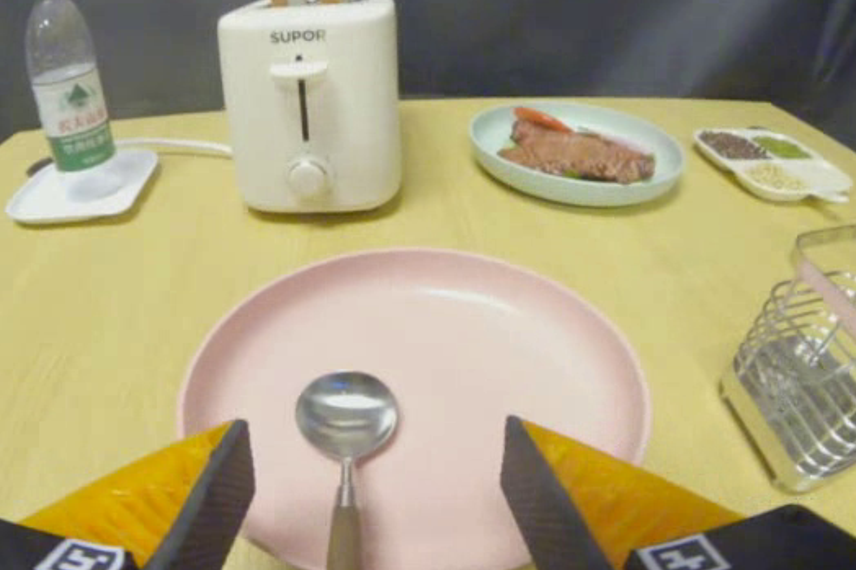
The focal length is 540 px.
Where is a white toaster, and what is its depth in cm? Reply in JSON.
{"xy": [309, 54], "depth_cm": 33.9}
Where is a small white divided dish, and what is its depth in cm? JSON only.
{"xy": [41, 204], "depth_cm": 43.1}
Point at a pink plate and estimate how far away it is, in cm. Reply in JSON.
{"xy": [490, 348], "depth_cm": 27.1}
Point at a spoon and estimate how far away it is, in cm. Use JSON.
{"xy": [347, 409], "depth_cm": 22.5}
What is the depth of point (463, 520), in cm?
17.4
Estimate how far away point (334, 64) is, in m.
0.344
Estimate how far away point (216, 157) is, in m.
0.540
